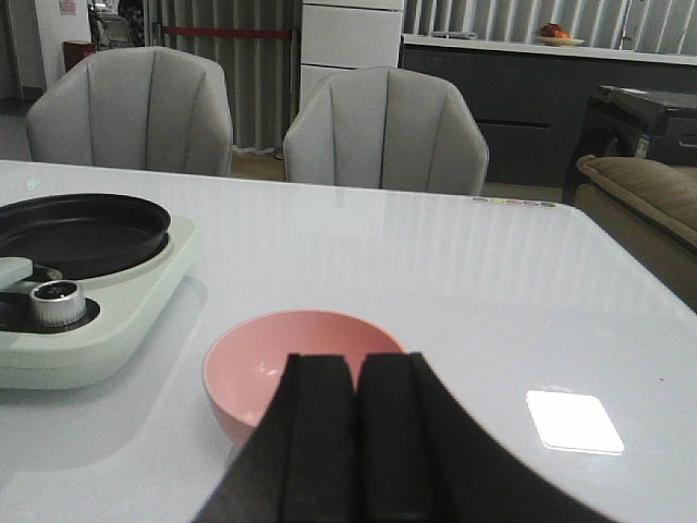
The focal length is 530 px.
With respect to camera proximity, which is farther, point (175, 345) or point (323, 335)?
point (175, 345)

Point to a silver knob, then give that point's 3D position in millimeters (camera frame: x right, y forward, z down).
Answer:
[54,302], at (-194, 361, 36)

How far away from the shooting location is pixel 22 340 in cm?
34.9

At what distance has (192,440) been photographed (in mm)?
359

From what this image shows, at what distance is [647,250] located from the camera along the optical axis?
1.31m

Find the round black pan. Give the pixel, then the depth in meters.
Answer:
(82, 229), 0.536 meters

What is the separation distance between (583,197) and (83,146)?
1.41 meters

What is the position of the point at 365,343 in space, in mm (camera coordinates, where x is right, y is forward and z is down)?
(15, 397, 70)

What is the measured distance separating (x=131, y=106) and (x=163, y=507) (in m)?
1.24

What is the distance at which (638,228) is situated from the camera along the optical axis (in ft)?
4.43

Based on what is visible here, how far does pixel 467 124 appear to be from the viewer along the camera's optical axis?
1252 millimetres

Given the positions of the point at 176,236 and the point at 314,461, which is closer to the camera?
the point at 314,461

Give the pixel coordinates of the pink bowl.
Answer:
(253, 362)

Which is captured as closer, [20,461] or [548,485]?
[548,485]

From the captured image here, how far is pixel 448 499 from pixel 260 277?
526 millimetres

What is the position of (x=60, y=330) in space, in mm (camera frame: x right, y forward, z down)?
(-190, 361, 55)

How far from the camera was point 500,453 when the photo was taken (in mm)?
80

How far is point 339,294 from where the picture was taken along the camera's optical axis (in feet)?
1.84

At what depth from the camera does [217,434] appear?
0.37 m

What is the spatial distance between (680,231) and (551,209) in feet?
1.68
